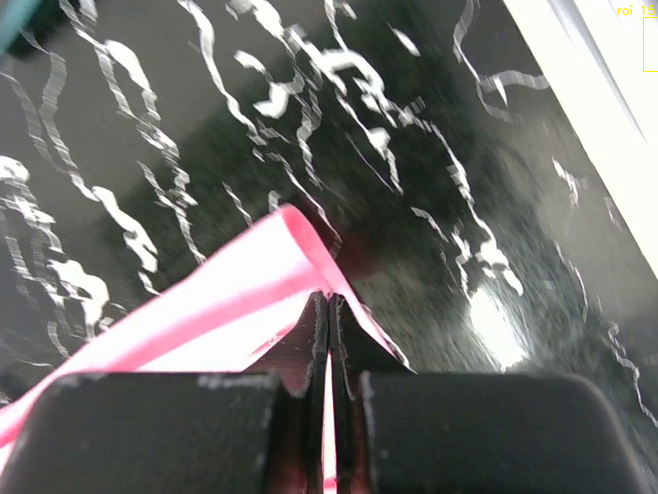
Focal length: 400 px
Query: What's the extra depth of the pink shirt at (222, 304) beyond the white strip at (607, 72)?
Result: The gap is 0.06 meters.
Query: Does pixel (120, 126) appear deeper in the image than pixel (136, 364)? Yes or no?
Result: No
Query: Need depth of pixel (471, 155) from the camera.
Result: It's about 0.17 meters away.
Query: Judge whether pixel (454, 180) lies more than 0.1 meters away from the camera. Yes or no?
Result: Yes
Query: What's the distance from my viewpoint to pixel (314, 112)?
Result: Estimated at 0.18 meters.
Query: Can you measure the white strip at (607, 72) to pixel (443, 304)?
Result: Estimated: 0.11 meters.
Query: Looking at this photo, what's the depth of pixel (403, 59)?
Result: About 0.16 meters.
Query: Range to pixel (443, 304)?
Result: Maybe 0.19 meters.
